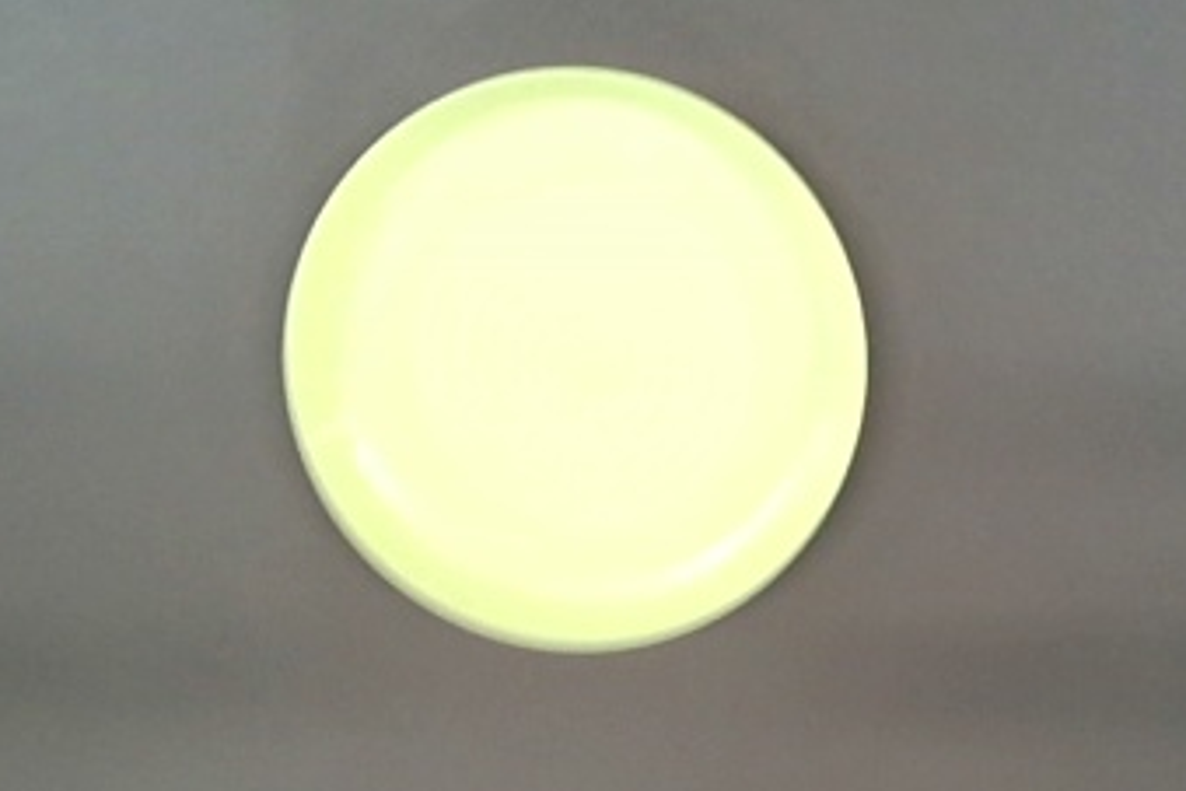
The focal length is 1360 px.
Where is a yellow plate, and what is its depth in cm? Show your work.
Location: (572, 344)
Edge pixels: (369, 152), (782, 565)
Size in pixels = √((782 - 369)² + (565 - 152)²) = 584 px
Actual size ≈ 18.6 cm
Distance = focal length · actual size / size in pixels = 1360 · 18.6 / 584 = 43.3 cm
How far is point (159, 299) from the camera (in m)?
0.44
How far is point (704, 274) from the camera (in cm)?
43.7
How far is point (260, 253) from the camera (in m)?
0.44
